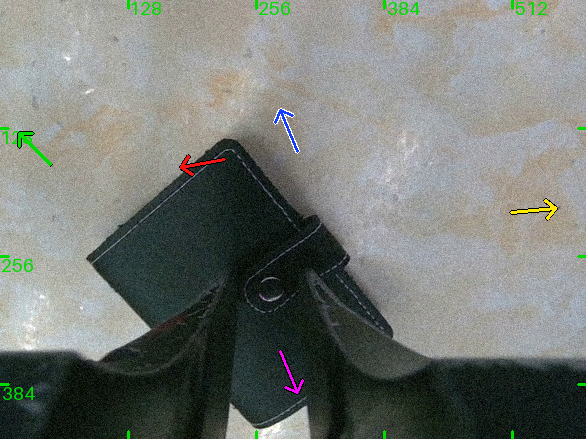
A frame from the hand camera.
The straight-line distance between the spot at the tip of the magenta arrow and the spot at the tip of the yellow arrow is 0.127m.
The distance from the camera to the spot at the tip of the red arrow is 0.153m.
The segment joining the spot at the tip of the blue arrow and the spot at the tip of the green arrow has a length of 0.102m.
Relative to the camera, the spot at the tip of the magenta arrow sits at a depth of 0.165m.
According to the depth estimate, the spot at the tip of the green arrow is 0.149m from the camera.
